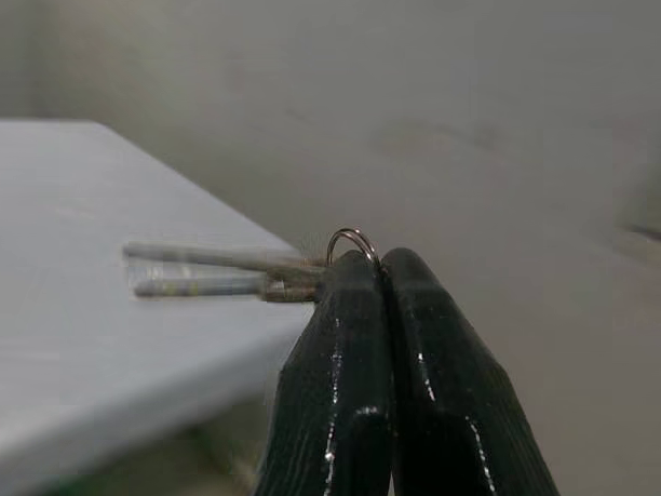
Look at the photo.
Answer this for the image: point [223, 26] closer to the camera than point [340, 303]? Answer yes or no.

No

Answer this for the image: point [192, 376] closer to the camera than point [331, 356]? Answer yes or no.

No

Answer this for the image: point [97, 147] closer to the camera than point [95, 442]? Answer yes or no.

No

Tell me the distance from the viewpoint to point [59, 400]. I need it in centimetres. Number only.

26.7

